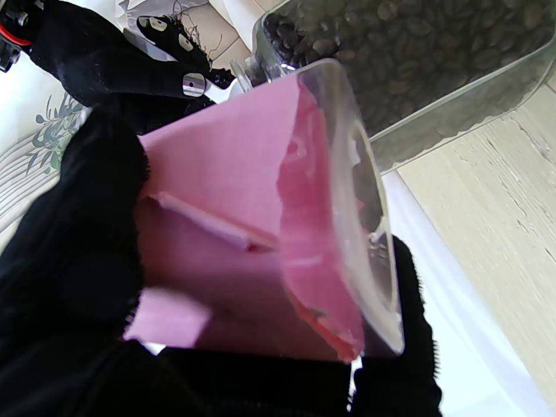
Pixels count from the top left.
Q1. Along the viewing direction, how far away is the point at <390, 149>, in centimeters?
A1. 18

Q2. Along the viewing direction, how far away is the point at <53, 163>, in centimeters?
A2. 62

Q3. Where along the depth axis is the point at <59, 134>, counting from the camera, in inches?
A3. 26

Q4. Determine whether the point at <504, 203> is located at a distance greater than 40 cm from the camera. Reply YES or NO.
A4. NO

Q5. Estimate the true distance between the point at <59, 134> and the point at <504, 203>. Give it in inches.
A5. 31

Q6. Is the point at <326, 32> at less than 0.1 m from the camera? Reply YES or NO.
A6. NO

